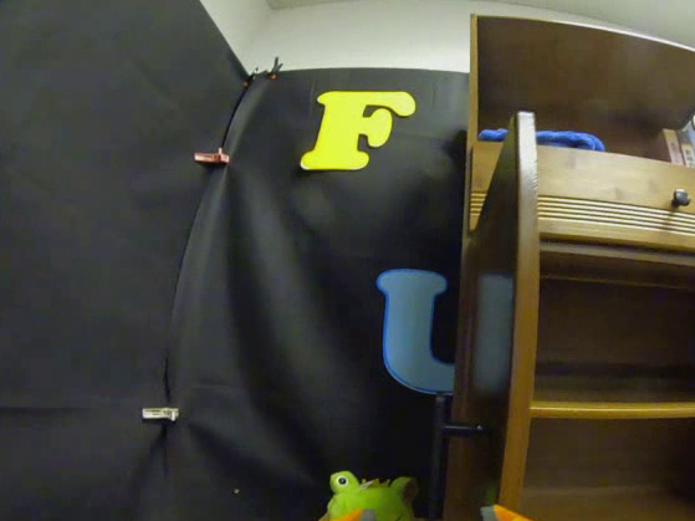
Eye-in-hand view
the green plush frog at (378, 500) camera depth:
492 millimeters
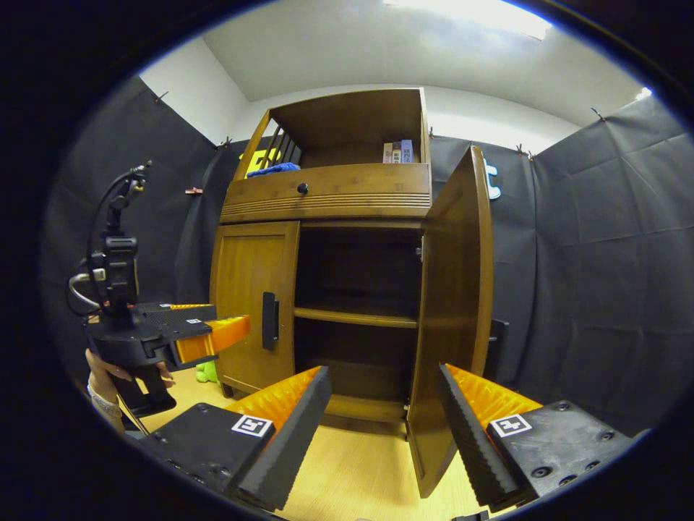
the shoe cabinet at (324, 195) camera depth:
512 millimeters
